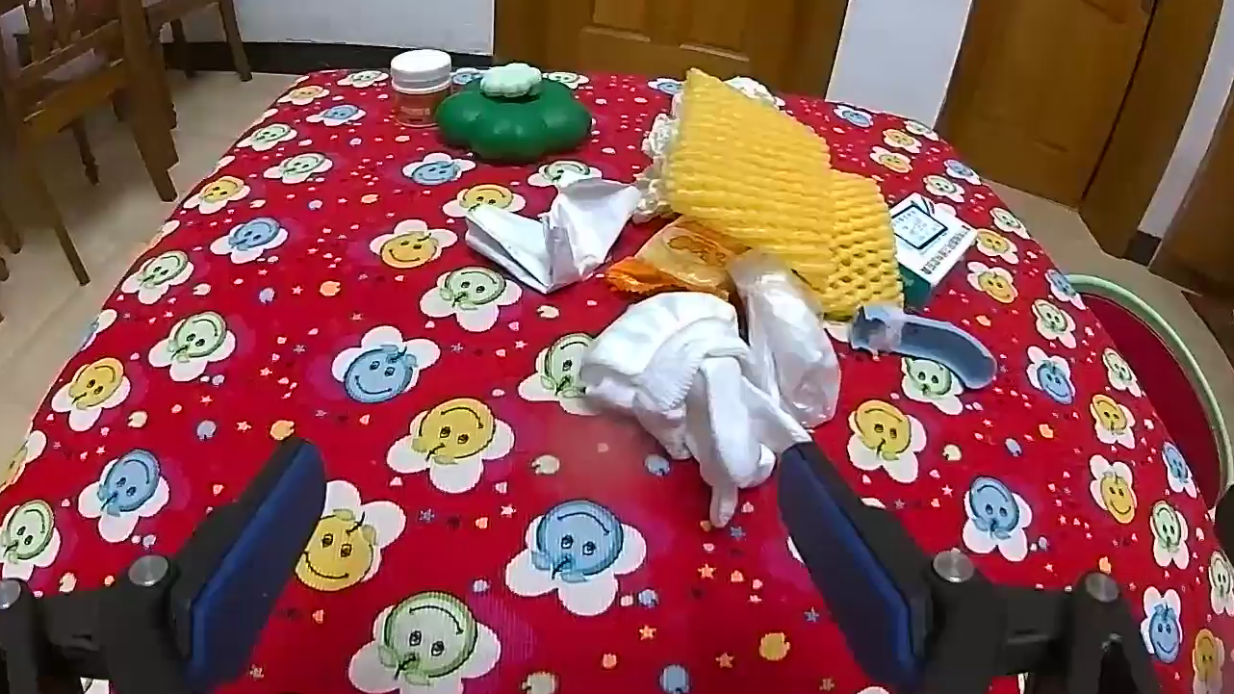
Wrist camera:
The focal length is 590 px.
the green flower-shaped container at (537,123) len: 3.7 inches.
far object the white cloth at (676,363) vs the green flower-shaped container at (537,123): The green flower-shaped container.
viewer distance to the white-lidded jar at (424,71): 13.9 inches.
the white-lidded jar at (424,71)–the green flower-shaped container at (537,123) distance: 3.3 inches.
